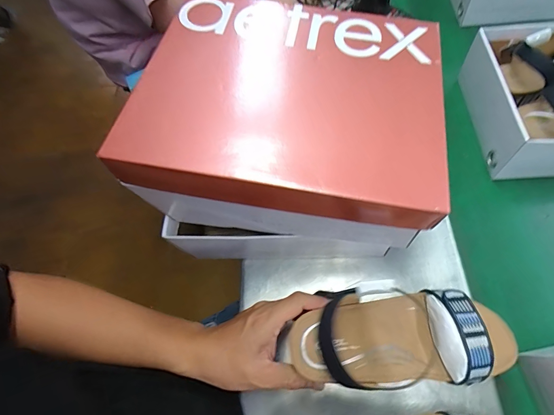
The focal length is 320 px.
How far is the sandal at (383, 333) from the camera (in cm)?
31.8
